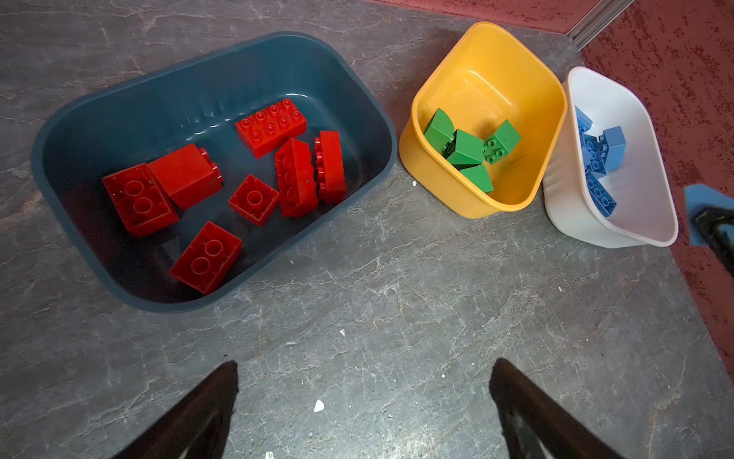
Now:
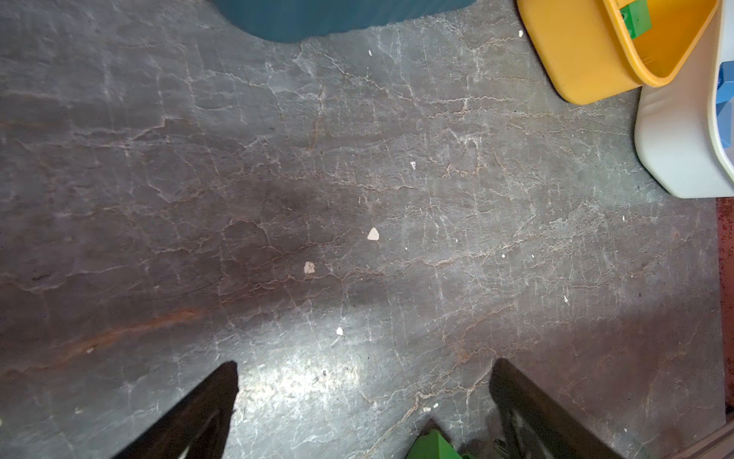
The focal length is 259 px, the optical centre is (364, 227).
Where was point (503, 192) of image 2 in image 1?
[429, 318]
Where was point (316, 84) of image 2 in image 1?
[254, 306]
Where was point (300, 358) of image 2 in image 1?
out of view
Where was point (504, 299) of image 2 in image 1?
[453, 416]
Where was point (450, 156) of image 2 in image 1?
[373, 310]
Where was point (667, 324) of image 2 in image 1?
[646, 372]
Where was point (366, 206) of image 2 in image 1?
[308, 384]
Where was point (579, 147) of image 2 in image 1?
[494, 247]
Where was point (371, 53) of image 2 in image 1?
[292, 262]
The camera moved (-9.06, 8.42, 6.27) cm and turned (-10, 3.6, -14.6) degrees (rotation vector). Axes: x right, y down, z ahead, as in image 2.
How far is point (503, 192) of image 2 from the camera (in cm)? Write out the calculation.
Match in image 1: (429, 318)
Lens distortion: small
With the camera's turn undone = (429, 318) rotated by (10, -3.6, 14.6) degrees = (391, 280)
Shift in x = 391 - 503 = -112 px
Pixels from centre = 391 - 364 = 27 px
Depth = (focal length * move right - pixels from centre * move ahead) / shift = (259 * (-9.06) - 27 * 6.27) / (-112) = (-2346.54 - 169.29) / (-112) = -2515.83 / (-112) = 22.5 cm
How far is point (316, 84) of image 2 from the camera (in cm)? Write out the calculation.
Match in image 1: (254, 306)
Lens distortion: small, but non-square pixels can throw off triangulation
Depth ≈ 16.9 cm
